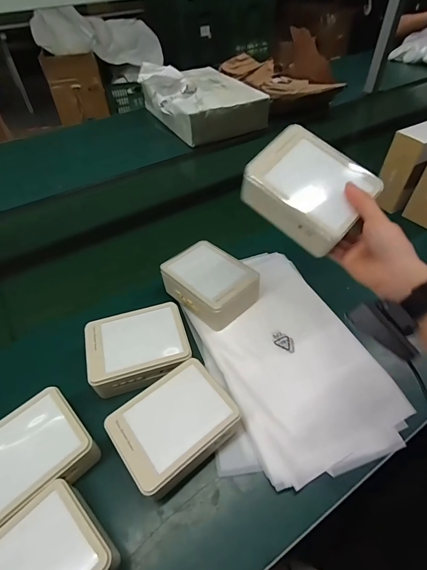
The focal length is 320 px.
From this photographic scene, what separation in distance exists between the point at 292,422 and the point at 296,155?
338 mm

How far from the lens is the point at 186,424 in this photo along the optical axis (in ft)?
1.283

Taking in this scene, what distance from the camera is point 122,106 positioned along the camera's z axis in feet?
7.722

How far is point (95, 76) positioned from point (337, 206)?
2297 mm

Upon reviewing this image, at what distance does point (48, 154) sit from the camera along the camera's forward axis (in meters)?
1.456

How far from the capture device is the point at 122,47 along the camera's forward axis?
6.971 feet

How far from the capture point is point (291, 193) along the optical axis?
1.259 feet

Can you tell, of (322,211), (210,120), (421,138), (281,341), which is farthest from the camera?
(210,120)

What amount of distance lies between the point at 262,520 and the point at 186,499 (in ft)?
0.294

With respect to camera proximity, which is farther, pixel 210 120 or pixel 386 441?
pixel 210 120

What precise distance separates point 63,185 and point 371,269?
1516mm

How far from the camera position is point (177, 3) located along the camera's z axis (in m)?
2.071

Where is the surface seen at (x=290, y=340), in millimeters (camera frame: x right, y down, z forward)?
(117, 84, 497)

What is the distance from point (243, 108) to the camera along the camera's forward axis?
951 millimetres

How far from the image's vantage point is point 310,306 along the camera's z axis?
1.741 feet

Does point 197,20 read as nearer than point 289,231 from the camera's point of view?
No

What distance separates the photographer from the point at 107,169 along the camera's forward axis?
1.573 m

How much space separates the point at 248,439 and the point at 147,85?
110.4 centimetres

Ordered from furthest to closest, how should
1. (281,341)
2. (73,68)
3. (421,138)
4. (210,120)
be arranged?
(73,68) → (210,120) → (421,138) → (281,341)

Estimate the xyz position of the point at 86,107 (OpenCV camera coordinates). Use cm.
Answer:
(-84.1, -117.7, 215.3)

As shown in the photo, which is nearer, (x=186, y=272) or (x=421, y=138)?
(x=186, y=272)

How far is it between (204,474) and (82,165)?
1505 mm

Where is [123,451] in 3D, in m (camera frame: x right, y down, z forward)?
(-0.101, 0.188, 0.367)
